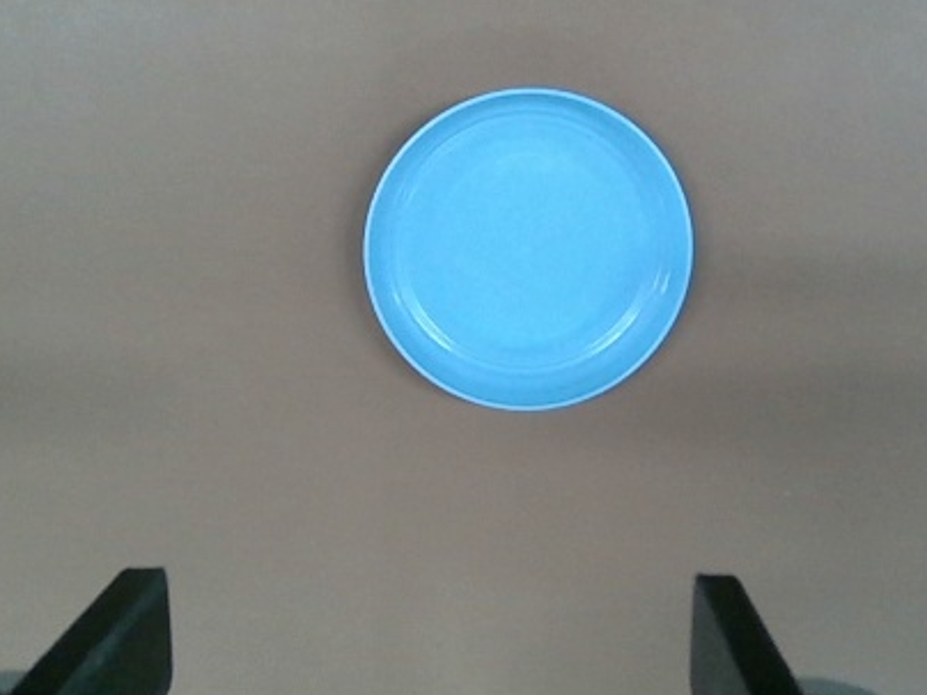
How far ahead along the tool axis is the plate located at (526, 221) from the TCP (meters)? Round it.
0.39 meters.
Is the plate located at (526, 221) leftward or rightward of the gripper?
Right.
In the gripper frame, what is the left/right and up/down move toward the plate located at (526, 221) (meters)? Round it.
Right: 0.03 meters, up: 0.04 meters.
